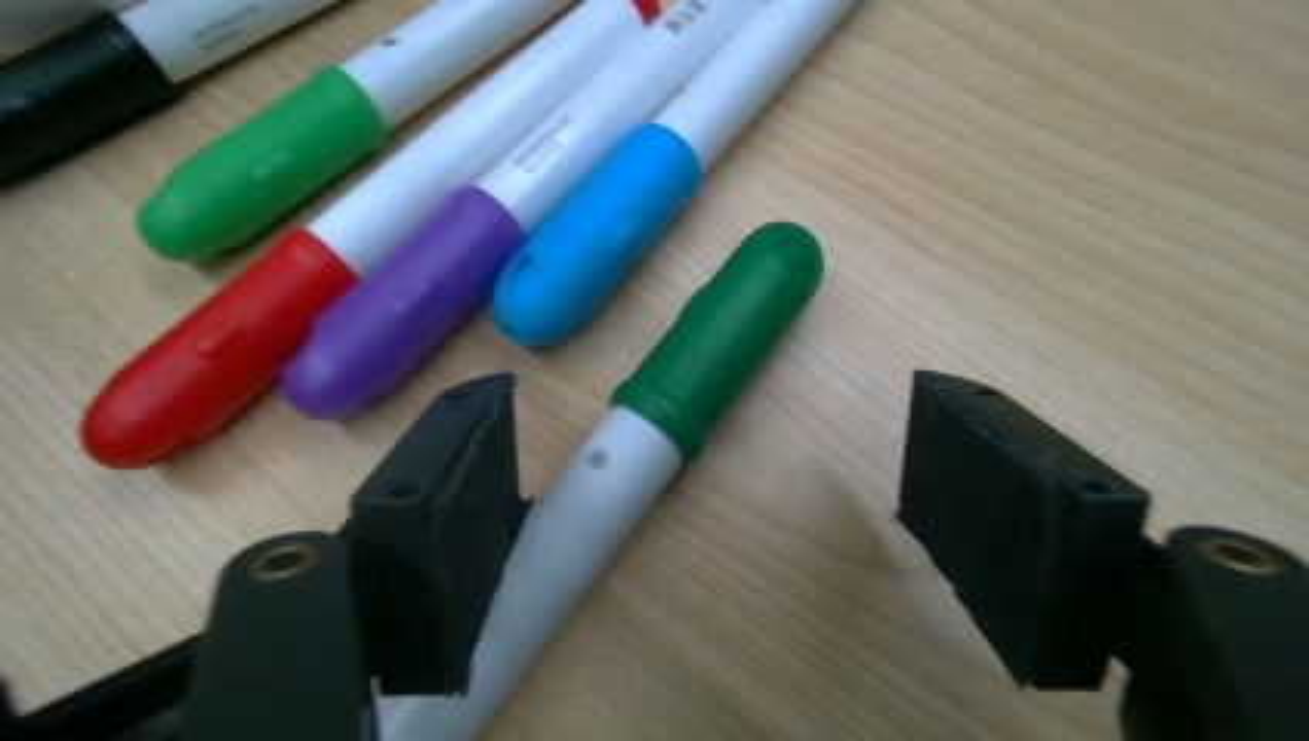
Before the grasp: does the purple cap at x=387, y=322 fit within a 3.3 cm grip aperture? Yep.
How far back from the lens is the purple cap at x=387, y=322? Around 11.0 cm.
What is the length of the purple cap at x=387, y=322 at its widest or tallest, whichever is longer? Around 4.7 cm.
